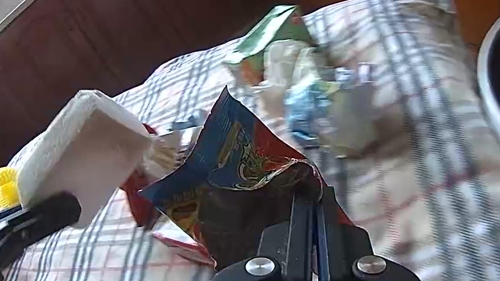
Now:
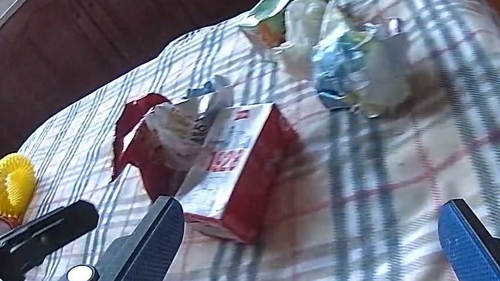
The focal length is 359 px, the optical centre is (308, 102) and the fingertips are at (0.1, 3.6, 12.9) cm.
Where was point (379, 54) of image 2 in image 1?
[345, 103]
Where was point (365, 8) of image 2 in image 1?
[344, 48]
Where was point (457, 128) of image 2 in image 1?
[416, 172]
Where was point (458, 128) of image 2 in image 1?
[417, 172]
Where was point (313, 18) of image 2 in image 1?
[290, 60]
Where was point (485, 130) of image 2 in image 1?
[442, 175]
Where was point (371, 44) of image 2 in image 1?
[337, 94]
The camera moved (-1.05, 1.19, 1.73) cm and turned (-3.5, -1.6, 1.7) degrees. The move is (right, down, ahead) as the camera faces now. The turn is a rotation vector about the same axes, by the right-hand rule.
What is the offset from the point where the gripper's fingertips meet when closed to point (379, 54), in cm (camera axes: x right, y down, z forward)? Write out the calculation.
Same point in image 1: (345, 103)
Lens distortion: small
With the camera's turn undone = (345, 103) rotated by (3.5, 1.6, -1.7) degrees = (355, 80)
Disparity in y = 80 - 54 = 26 px
Pixels from centre = 80 - 102 = -22 px
Depth = (focal length × move down - pixels from centre × move ahead) / disparity = (359 × 1.19 - (-22) × 1.73) / 26 = (427.21 - (-38.06)) / 26 = 465.27 / 26 = 17.9 cm
Right of the camera = (x - centre x) × depth / focal length = (379 - 308) × 17.9 / 359 = 3.5 cm
Down from the camera = (y - centre y) × depth / focal length = (54 - 102) × 17.9 / 359 = -2.4 cm
From the fingertips = (right, down, depth) - fingertips = (3.5, -2.4, 17.9) - (0.1, 3.6, 12.9) = (3.4, -6.0, 5.0) cm
Between the fingers? no
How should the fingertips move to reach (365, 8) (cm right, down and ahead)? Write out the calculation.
Same point in image 1: (344, 48)
Lens distortion: too large to triangulate
Estimated depth ≈ 29.6 cm
Right of the camera ≈ 4.9 cm
Down from the camera ≈ -8.1 cm
From the fingertips = (right, down, depth) - fingertips = (4.9, -8.1, 29.6) - (0.1, 3.6, 12.9) = (4.8, -11.7, 16.7) cm
Between the fingers? no
